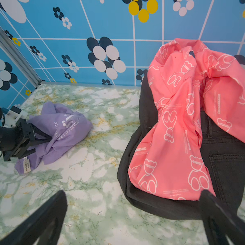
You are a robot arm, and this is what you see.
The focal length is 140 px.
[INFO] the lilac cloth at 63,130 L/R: left
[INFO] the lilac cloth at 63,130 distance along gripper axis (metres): 0.291
